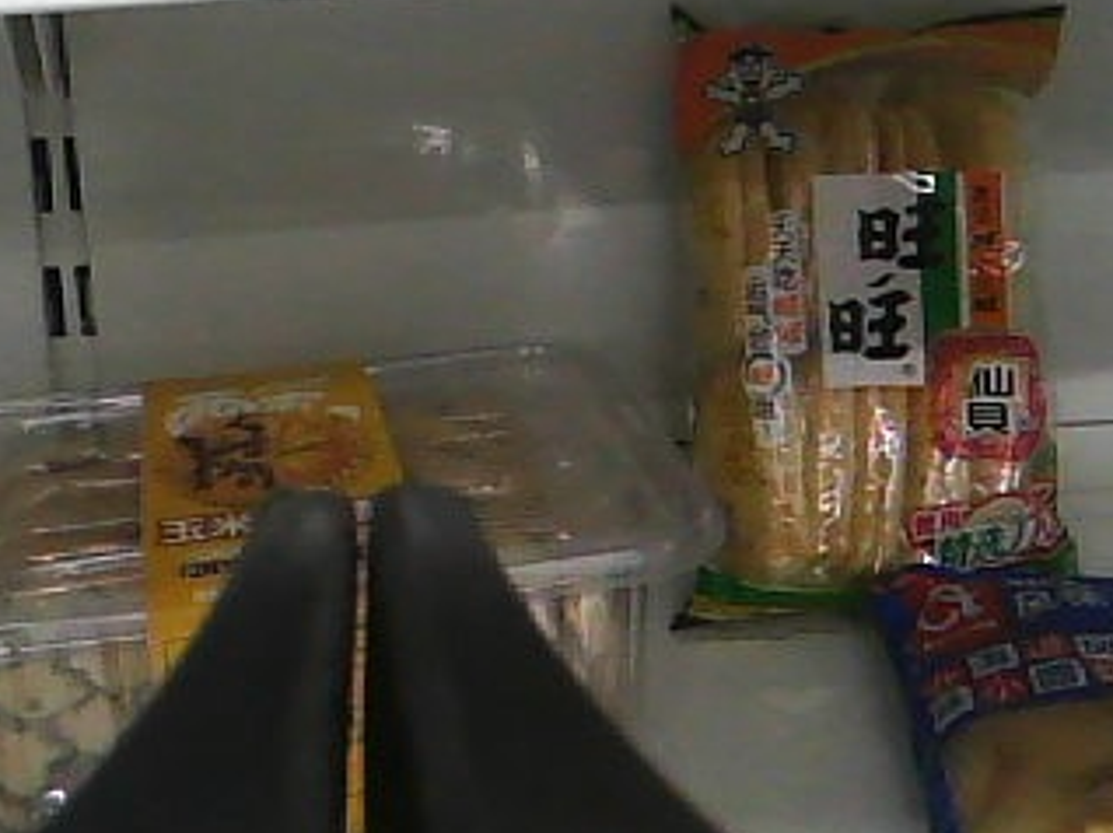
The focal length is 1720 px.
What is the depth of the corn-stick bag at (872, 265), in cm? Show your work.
Actual span ≈ 18.1 cm
Edge pixels: (866, 34), (882, 573)
Span in pixels = √((882 - 866)² + (573 - 34)²) = 539 px
Depth = focal length × actual span / span in pixels = 1720 × 18.1 / 539 = 57.8 cm
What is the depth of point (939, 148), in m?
0.576
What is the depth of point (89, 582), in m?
0.455
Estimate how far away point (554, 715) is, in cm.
8.6
